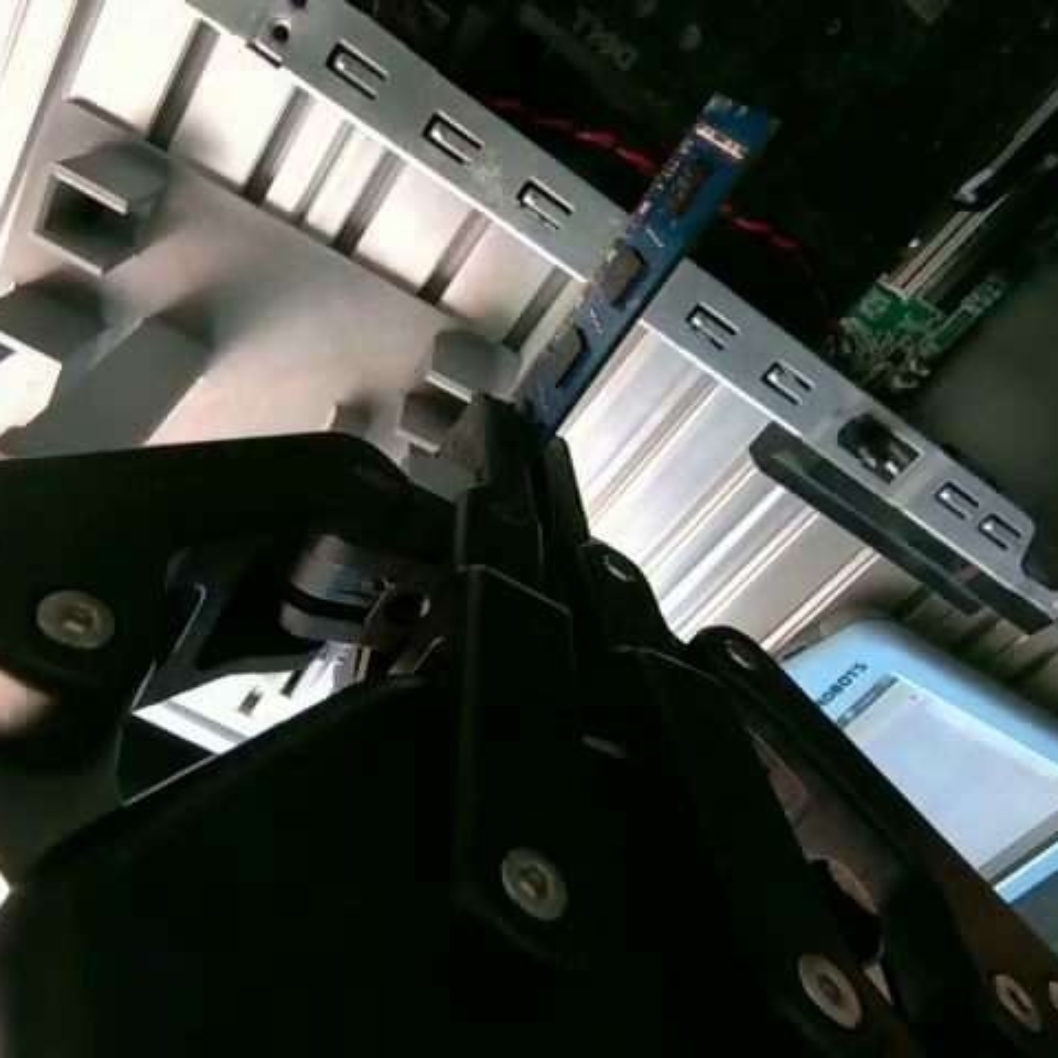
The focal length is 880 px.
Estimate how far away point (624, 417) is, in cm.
37.9
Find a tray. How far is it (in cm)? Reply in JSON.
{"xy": [186, 289], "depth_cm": 35.2}
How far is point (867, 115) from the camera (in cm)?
30.4
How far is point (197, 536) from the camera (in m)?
0.092
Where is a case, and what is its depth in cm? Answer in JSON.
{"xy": [715, 331], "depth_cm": 18.6}
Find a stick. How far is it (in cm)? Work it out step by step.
Pixel: (660, 210)
Edge pixels: (533, 410), (745, 109)
Size in pixels = sqrt((745 - 533)^2 + (410 - 109)^2) = 368 px
Physical size: about 6.0 cm
Depth = focal length * physical size / size in pixels = 880 * 6.0 / 368 = 14.3 cm
